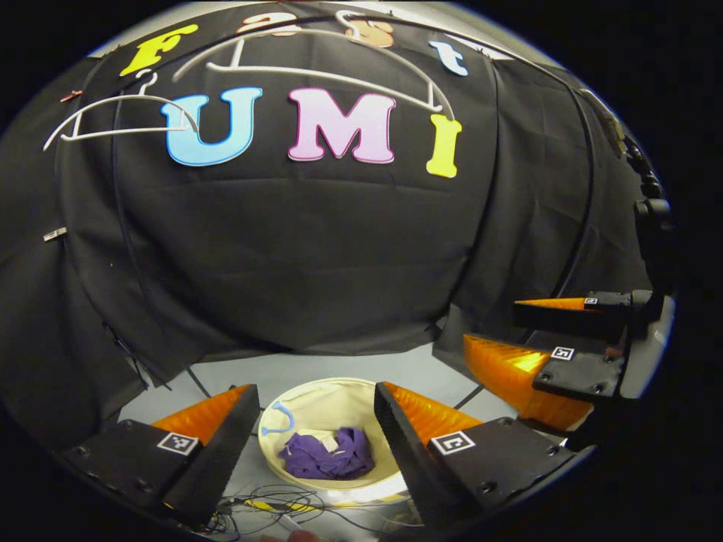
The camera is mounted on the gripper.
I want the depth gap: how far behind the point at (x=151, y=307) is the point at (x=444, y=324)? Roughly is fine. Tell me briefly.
It's 64 centimetres farther away.
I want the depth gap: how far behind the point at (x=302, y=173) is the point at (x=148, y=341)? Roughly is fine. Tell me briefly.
It's 10 centimetres farther away.
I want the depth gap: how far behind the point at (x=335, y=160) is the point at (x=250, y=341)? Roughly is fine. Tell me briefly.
It's 30 centimetres farther away.
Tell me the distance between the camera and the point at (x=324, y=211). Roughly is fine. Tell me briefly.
Around 74 centimetres.
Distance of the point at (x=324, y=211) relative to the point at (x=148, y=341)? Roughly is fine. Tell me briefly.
About 106 centimetres, straight-line.
